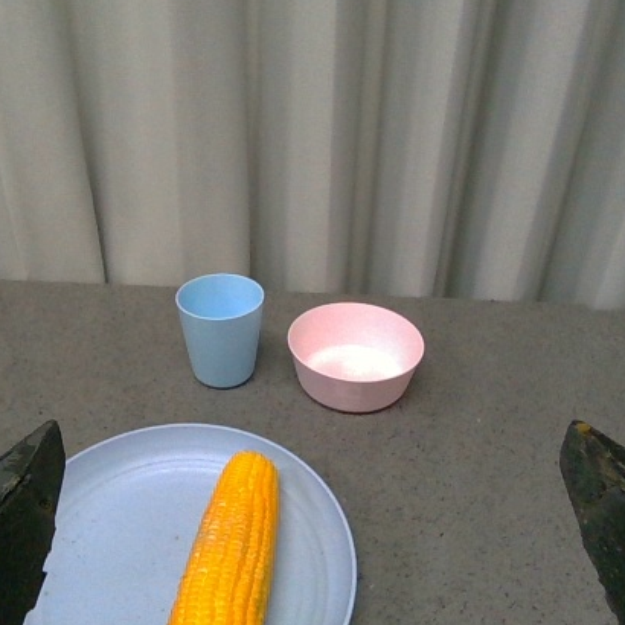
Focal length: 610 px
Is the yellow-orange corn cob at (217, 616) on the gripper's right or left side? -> Hmm, left.
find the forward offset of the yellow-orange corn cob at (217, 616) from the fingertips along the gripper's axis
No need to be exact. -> Around 11 cm to go.
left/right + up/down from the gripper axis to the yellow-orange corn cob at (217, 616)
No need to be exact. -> Go 3 cm left and 22 cm down.
